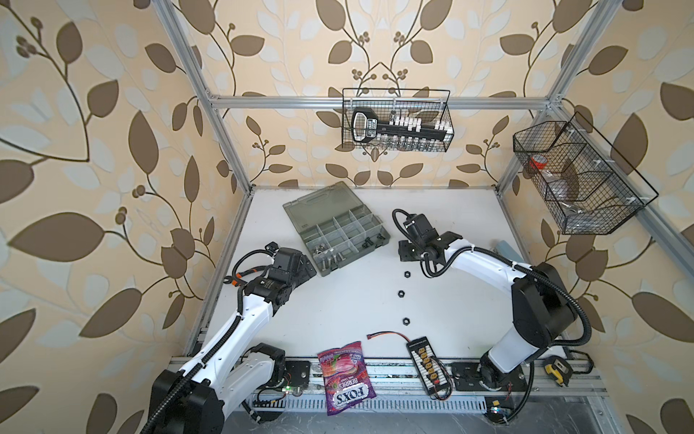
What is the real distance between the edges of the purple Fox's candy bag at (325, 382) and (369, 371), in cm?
12.2
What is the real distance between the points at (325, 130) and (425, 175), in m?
0.492
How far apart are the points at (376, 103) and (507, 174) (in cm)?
68.5
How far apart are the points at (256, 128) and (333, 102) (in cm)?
33.4
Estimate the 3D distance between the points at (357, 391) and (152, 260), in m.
0.652
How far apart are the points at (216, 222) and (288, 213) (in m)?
0.268
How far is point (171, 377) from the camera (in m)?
0.408
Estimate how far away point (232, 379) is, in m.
0.535
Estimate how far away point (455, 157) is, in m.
1.133
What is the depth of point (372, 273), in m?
0.975
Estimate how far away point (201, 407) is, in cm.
38.3
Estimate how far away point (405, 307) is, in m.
0.906
